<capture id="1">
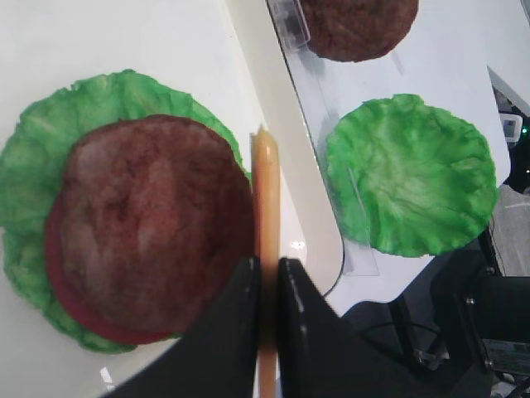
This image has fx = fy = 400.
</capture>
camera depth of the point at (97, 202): 145 millimeters.
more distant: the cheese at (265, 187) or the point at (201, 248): The point at (201, 248).
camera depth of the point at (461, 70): 519 millimeters.
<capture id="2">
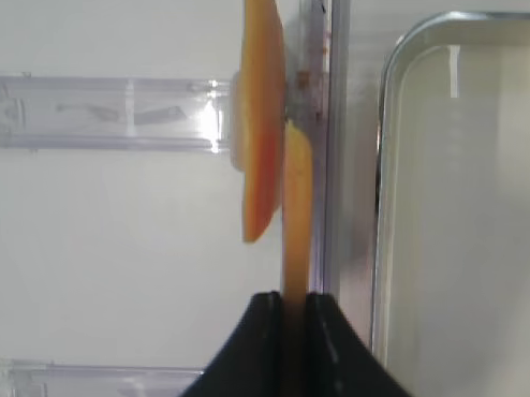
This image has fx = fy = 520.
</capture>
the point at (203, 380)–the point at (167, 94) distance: 192 millimeters.
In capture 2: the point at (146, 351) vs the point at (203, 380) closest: The point at (203, 380).
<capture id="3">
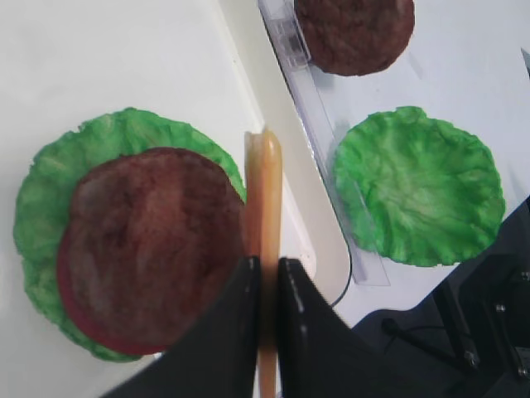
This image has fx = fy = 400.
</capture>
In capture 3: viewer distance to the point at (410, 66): 398 millimeters.
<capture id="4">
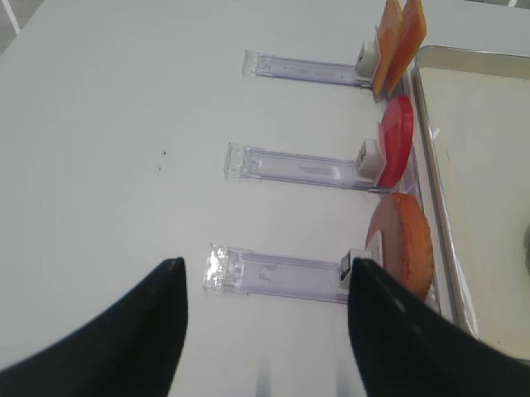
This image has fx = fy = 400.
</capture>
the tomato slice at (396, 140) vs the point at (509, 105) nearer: The tomato slice at (396, 140).
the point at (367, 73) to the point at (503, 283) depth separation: 127 millimeters.
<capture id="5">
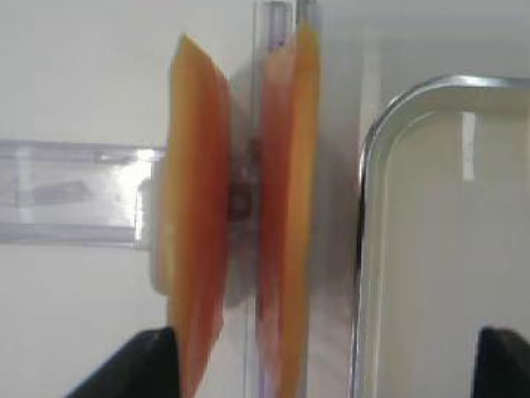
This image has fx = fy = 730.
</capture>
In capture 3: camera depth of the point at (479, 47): 486 millimeters.
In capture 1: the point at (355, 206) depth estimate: 290 millimeters.
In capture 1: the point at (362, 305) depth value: 320 millimeters.
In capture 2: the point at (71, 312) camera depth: 280 millimeters.
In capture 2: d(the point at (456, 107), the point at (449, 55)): 24 millimeters.
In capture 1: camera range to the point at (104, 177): 148 millimeters.
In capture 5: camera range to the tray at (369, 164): 242 millimeters.
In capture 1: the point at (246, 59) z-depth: 261 millimeters.
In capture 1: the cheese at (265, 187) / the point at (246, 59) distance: 173 millimeters.
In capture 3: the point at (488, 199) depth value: 253 millimeters.
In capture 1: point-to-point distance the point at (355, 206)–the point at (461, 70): 334 millimeters.
